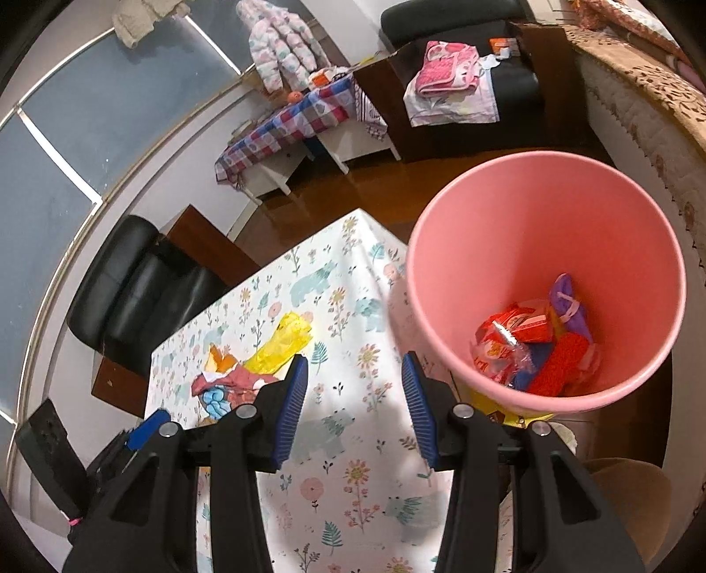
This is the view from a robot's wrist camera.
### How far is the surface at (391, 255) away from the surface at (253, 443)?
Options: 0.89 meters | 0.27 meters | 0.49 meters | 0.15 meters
0.27 meters

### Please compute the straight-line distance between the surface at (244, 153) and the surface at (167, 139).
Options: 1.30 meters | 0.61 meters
0.61 meters

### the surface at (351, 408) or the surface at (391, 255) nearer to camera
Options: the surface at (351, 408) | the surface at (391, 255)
the surface at (351, 408)

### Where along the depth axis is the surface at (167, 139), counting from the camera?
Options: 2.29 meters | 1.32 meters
1.32 meters

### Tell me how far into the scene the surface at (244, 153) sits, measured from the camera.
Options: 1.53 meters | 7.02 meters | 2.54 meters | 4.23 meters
1.53 meters

